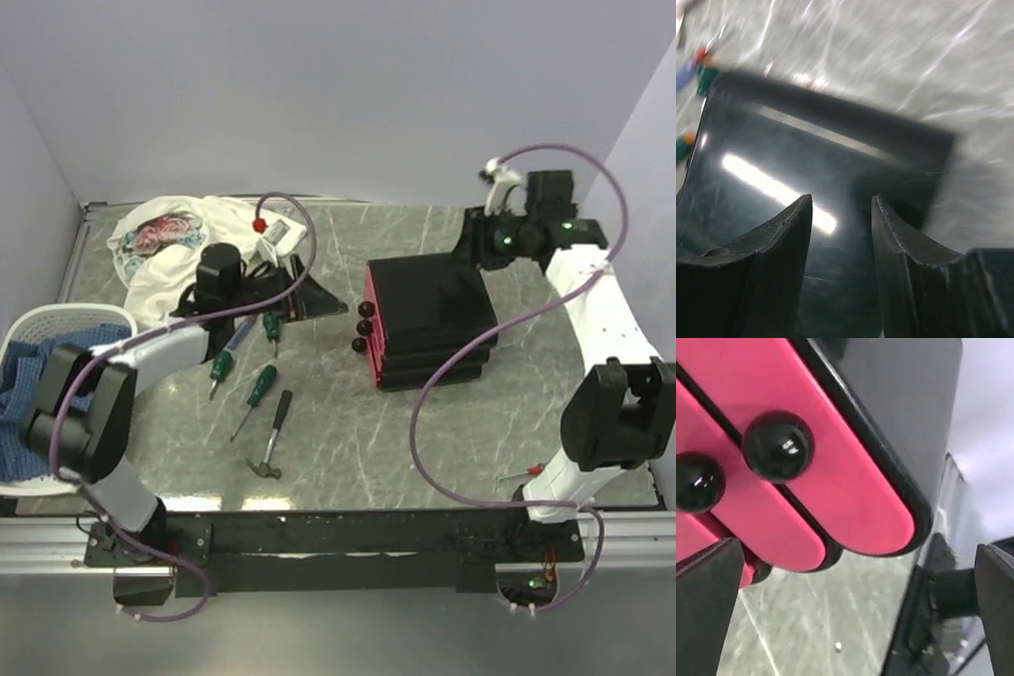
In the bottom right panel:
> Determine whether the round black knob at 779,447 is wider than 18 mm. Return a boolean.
True
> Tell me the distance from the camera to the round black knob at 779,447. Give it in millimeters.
Approx. 183 mm.
